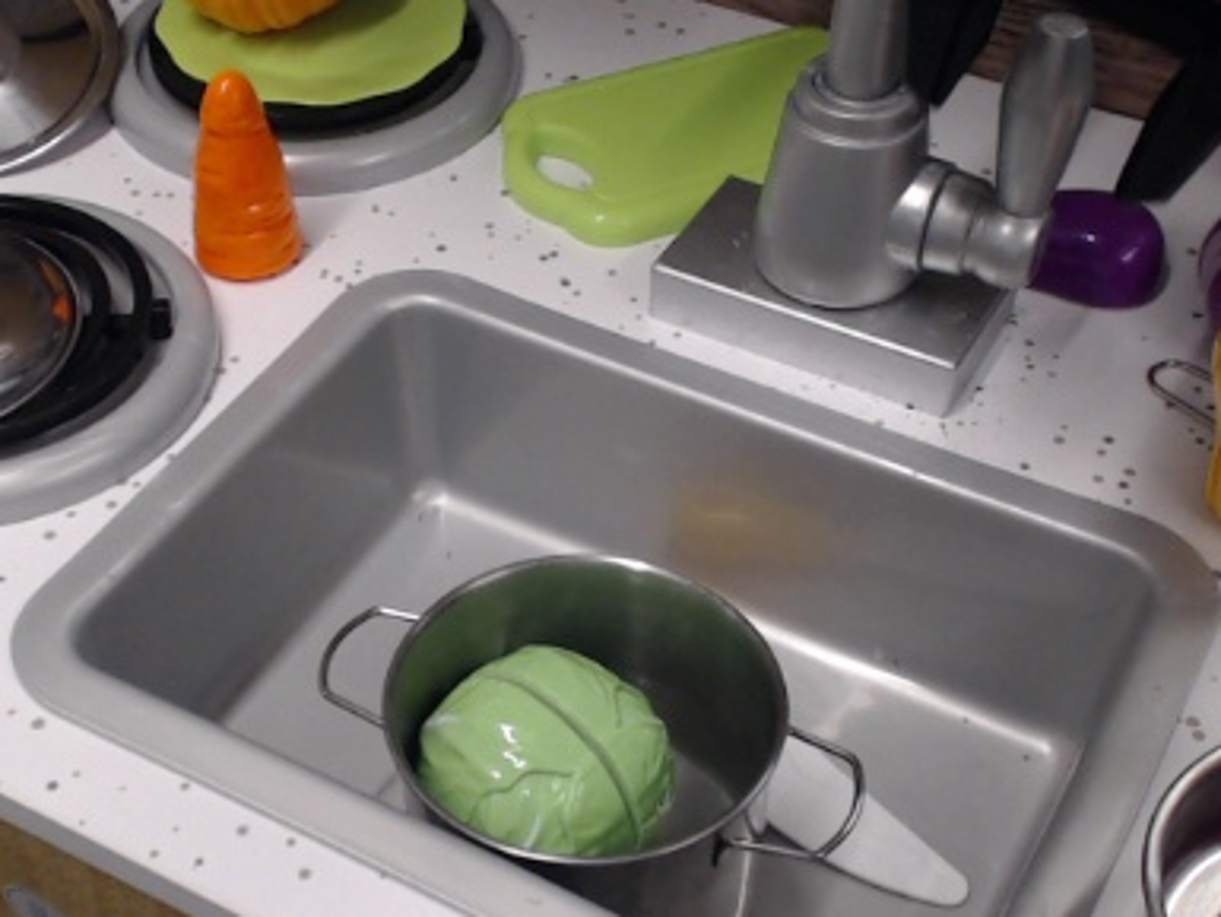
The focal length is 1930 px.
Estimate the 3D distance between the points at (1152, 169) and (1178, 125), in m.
0.016
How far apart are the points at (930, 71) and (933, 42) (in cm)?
0.9
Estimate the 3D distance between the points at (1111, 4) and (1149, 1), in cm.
0.9
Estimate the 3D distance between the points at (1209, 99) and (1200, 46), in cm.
1.2
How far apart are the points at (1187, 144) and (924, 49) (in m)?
0.065
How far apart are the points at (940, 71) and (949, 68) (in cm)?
0.8
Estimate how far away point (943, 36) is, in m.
0.445
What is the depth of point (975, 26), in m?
0.461
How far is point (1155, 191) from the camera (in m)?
0.443
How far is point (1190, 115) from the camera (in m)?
0.420
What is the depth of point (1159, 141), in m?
0.431
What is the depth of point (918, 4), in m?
0.442
